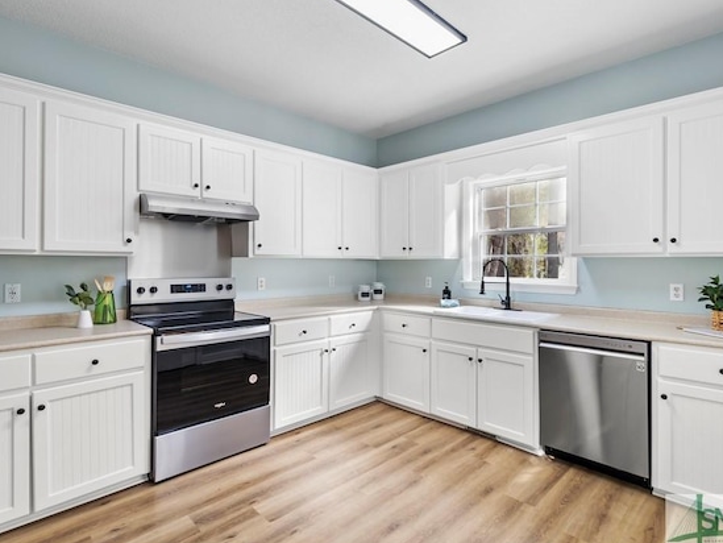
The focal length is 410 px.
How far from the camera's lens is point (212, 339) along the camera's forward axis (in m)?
2.64

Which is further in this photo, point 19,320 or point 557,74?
point 557,74

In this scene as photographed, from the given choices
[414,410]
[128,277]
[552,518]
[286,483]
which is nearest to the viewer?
[552,518]

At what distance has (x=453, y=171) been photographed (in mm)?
3546

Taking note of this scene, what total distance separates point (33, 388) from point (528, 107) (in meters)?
3.83

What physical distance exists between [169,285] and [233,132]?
134 cm

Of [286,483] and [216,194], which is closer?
[286,483]

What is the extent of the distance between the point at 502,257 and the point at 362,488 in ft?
7.43

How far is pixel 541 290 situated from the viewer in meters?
3.24

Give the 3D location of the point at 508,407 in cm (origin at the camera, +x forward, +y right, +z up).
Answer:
(282, 105, -96)

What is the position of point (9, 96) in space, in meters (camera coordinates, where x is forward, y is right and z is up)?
(2.26, -1.88, 0.94)

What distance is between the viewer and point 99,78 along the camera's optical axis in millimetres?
2838

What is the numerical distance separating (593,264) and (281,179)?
8.35 feet

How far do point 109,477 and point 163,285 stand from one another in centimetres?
125

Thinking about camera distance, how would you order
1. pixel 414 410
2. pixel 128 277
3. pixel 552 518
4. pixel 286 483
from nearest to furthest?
pixel 552 518, pixel 286 483, pixel 128 277, pixel 414 410

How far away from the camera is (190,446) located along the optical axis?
2574 millimetres

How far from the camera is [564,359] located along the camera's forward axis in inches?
99.2

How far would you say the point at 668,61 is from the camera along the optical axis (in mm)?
2639

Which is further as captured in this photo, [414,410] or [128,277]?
[414,410]

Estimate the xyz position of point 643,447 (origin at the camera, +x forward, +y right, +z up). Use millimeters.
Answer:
(2220, 1592, -992)

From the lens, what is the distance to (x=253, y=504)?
7.35 ft

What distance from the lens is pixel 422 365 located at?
3.37 m

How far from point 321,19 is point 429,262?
2.37 m
